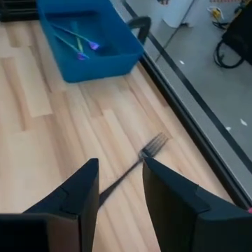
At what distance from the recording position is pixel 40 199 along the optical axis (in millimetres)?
334

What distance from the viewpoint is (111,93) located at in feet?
1.63

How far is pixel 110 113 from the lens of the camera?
1.523 feet

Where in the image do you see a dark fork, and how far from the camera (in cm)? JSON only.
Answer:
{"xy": [136, 164], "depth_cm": 41.3}

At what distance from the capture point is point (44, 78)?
470 mm

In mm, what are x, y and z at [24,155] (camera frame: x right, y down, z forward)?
(-170, 50, 364)

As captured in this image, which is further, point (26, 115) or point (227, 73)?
point (227, 73)

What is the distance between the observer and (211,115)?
1.78 metres

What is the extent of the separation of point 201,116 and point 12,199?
1.60 meters

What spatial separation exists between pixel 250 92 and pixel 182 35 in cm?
83.6

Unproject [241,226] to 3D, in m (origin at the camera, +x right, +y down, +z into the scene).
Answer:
(0.022, 0.019, 0.046)

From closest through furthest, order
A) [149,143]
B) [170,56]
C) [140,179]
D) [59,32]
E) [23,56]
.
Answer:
[140,179] → [149,143] → [23,56] → [59,32] → [170,56]

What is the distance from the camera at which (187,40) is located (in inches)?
90.56

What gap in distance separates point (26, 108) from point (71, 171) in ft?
0.51

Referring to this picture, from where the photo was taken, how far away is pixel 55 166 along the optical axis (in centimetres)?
36.9

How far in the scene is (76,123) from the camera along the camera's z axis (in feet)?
1.41

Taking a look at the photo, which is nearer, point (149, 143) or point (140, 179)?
point (140, 179)

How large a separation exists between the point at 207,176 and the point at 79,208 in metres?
0.42
